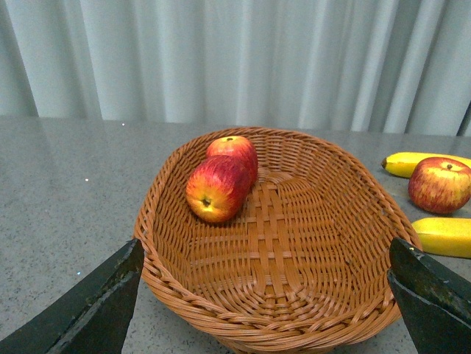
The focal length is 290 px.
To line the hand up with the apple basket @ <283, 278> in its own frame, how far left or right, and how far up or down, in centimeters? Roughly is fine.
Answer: You'd move 4 cm right and 14 cm down.
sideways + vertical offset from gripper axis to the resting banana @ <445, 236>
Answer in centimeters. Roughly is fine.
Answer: Go 21 cm right and 13 cm down.
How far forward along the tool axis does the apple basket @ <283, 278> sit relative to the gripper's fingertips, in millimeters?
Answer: 109 mm from the fingertips.
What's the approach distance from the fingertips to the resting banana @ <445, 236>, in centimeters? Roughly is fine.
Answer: 16 cm.
